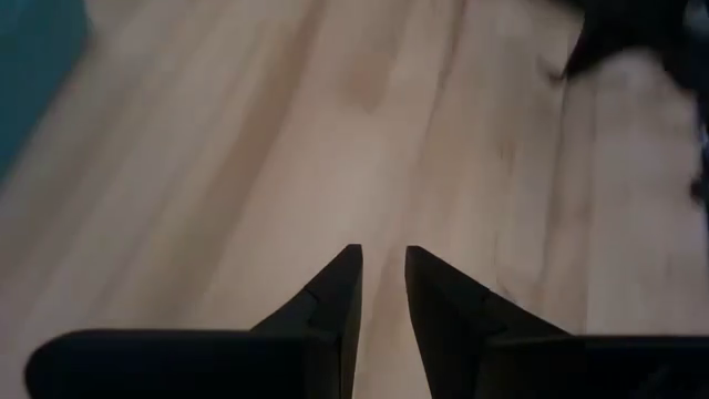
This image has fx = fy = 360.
gripper to the teal bin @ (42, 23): go left or go right?
[A] right
[B] left
[B] left
What's the remaining forward stroke to the teal bin?
[A] 10.1 inches
[B] 2.2 inches
[C] 21.7 inches
[D] 4.7 inches
[D] 4.7 inches
